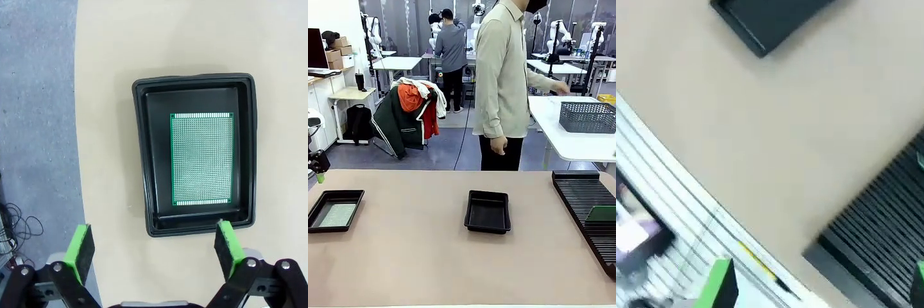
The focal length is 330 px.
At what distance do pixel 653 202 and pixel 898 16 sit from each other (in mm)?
597

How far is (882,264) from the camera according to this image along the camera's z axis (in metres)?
0.417

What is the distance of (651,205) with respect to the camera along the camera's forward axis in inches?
27.06

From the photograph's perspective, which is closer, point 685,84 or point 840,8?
point 840,8

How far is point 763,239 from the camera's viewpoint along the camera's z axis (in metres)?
0.482

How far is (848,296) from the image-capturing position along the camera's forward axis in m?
0.406

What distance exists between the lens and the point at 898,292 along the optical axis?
0.410 metres

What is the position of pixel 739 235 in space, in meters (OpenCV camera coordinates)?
(-0.062, 0.160, 0.634)

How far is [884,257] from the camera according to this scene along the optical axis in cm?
41.6

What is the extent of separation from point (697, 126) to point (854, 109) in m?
0.240

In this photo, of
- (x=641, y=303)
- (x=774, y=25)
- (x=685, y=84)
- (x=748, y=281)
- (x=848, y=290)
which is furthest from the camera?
(x=641, y=303)

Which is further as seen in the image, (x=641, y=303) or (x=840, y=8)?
(x=641, y=303)

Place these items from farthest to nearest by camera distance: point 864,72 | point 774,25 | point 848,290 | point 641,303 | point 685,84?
point 641,303, point 685,84, point 774,25, point 864,72, point 848,290

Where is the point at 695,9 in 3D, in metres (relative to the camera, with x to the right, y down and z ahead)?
(-0.131, -0.243, 0.510)

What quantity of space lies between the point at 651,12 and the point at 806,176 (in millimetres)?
402

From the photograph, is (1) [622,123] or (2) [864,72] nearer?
(2) [864,72]

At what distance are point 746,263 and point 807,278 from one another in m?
0.198

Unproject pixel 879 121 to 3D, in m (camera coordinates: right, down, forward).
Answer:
(0.153, -0.048, 0.440)

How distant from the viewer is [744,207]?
48.9cm

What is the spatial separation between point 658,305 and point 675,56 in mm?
551

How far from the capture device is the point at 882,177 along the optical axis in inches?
16.51

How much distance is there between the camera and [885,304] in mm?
396

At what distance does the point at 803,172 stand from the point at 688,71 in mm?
246
